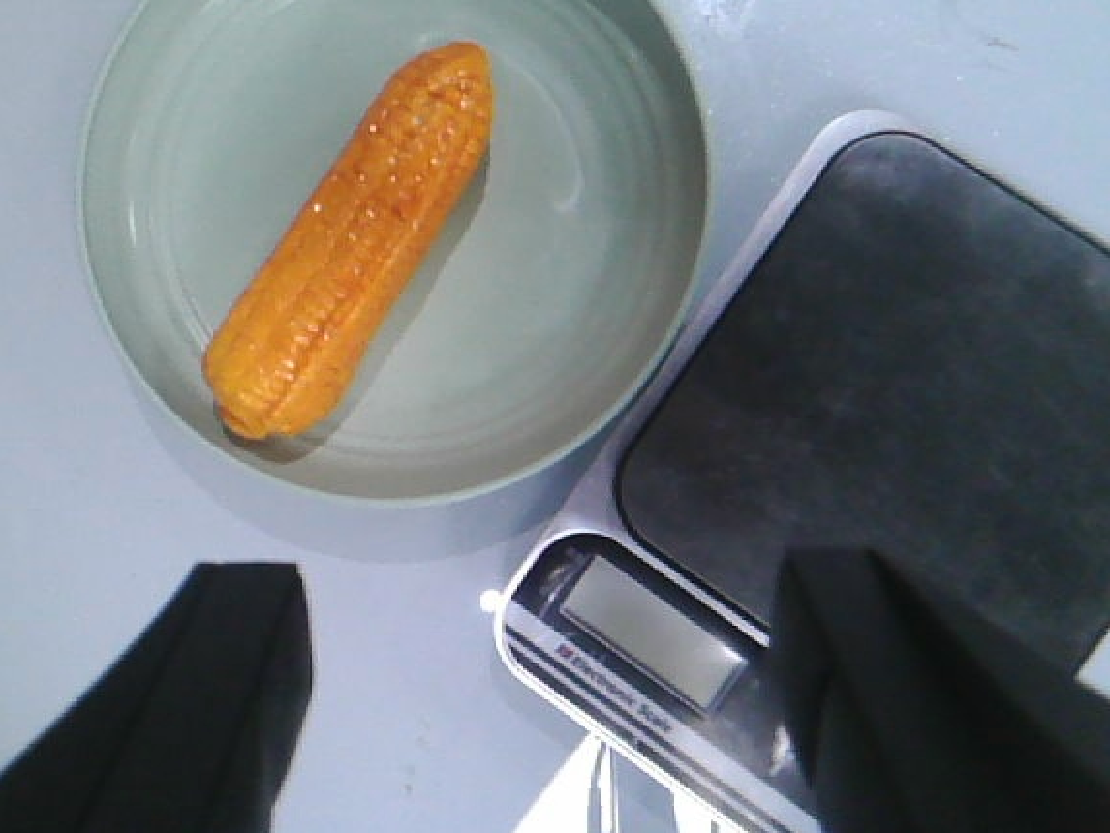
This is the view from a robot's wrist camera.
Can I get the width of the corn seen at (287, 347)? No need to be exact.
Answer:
around 37mm
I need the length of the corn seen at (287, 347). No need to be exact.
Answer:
around 135mm
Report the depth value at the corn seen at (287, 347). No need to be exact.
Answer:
around 277mm
